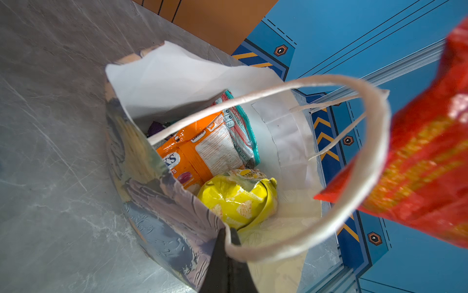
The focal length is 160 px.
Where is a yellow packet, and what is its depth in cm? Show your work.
Pixel: (239, 195)
Opposite edges: (220, 174), (268, 217)
Apparent size = √((268 − 220)² + (217 − 174)²) = 64 px
Actual size ≈ 7.7 cm
Depth = focal length × actual size ÷ apparent size = 160 × 7.7 ÷ 64 = 19.2 cm
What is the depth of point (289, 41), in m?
0.538
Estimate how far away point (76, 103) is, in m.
0.278
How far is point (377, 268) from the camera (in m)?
0.658
